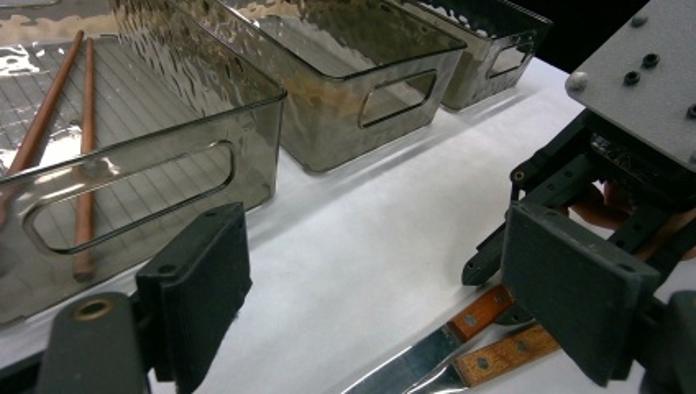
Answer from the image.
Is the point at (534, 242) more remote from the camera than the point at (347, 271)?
no
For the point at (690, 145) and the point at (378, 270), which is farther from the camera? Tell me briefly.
That would be the point at (378, 270).
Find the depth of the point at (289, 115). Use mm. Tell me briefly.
241 mm, roughly.
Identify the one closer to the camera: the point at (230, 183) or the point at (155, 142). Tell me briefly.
The point at (155, 142) sits closer.
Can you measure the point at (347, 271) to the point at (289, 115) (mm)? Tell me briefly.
roughly 111 mm
